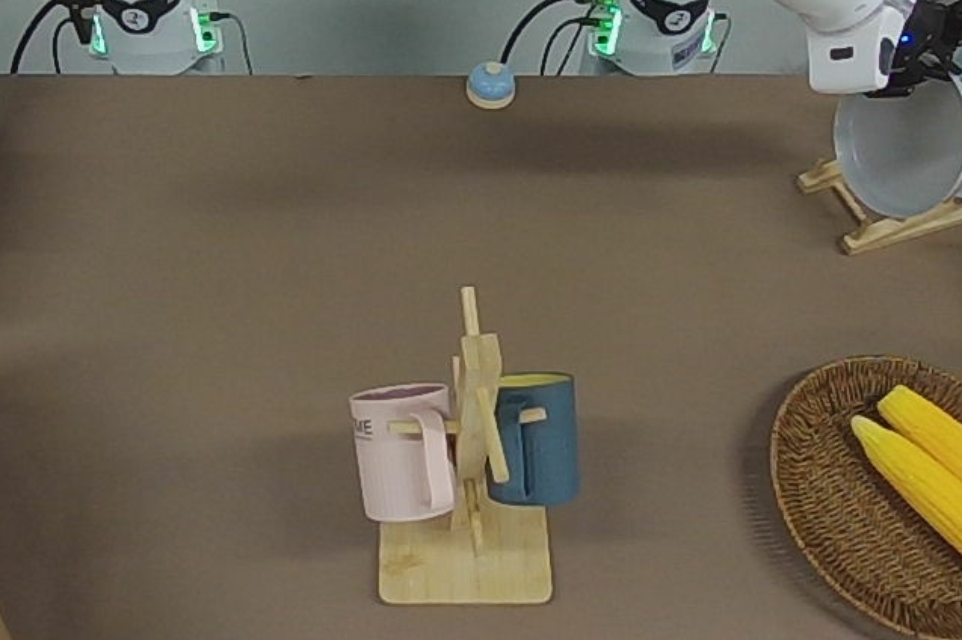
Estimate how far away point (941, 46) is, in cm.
90.5
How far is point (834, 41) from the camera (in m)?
0.837
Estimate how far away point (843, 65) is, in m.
0.832
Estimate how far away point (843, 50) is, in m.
0.830
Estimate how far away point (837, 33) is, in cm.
83.1
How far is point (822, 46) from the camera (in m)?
0.846
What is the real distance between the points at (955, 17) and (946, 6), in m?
0.015
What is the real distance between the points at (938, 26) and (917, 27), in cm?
6.2
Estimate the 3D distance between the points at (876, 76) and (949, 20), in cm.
17.2
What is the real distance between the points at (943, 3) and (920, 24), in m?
0.062
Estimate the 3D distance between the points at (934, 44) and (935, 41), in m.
0.003
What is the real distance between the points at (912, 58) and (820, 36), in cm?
12.6
